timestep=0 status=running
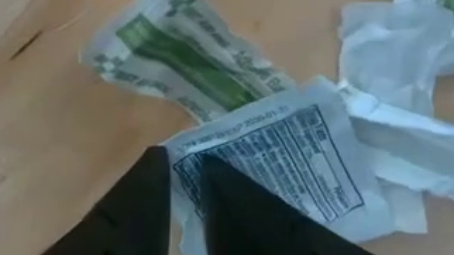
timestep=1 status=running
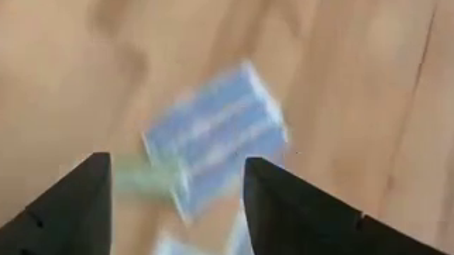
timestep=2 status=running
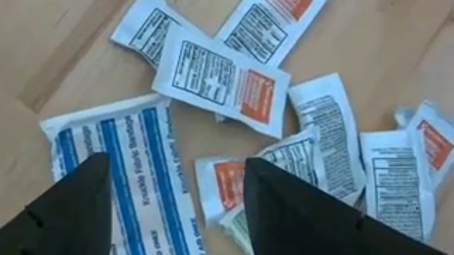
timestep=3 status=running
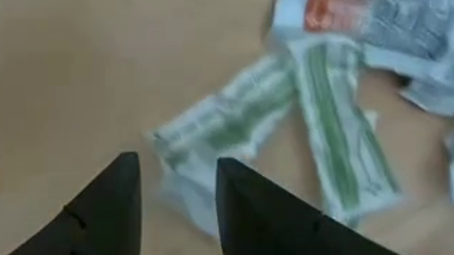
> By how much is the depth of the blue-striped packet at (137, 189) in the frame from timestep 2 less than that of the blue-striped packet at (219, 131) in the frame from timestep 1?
3.3 in
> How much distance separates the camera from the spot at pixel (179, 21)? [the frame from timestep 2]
about 7.7 in
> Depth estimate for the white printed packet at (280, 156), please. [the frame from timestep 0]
about 3.7 in
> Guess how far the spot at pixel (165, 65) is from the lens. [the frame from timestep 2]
about 7.3 in
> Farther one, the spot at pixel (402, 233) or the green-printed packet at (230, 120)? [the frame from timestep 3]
the spot at pixel (402, 233)
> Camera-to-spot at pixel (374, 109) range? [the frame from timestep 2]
about 9.3 in
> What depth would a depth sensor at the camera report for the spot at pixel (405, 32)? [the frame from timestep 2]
about 9.6 in
